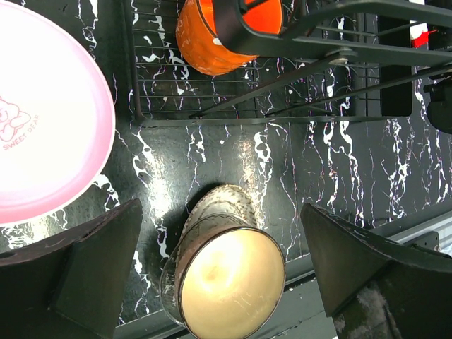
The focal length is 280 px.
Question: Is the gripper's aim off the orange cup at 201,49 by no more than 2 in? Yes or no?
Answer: yes

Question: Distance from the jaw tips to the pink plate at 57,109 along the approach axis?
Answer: 145 mm

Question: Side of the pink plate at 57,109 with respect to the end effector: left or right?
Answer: left

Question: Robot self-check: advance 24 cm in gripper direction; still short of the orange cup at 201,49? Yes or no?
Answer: no

